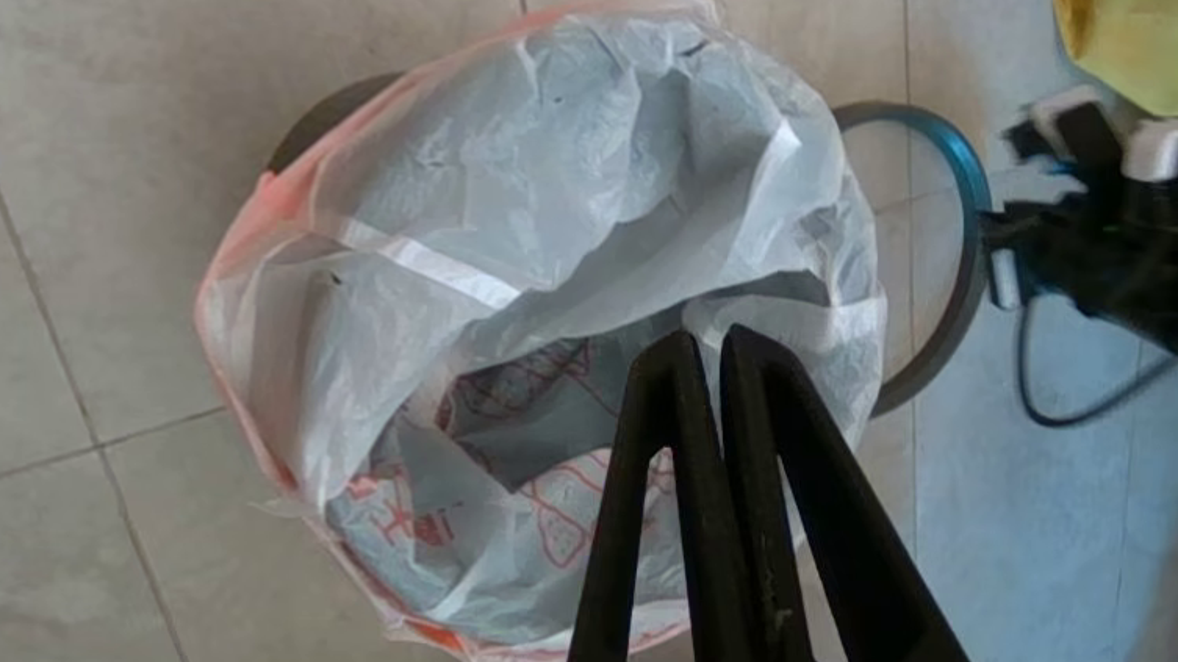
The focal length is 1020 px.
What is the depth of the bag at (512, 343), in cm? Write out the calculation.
Real span ≈ 24.4 cm
Edges: (304, 505), (824, 102)
Span in the image = sqrt((824 - 304)^2 + (505 - 102)^2) = 658 px
Distance from the camera = focal length * real span / span in the image = 1020 * 24.4 / 658 = 37.8 cm
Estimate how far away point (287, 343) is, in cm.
33.9
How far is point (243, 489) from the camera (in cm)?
62.8
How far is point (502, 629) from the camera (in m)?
0.421
